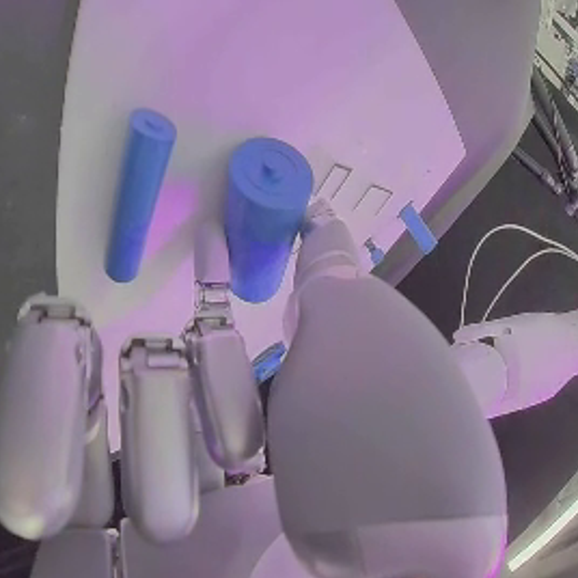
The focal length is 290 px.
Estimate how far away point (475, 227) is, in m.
0.634
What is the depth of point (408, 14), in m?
0.098
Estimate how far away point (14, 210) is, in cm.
6.9
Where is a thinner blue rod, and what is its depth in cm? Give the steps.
Pixel: (141, 197)
Endpoints: (114, 281), (156, 113)
Apparent span = sqrt((156 - 114)^2 + (281 - 113)^2) = 173 px
Actual span ≈ 4.9 cm
Distance = focal length * actual span / apparent span = 290 * 4.9 / 173 = 8.2 cm
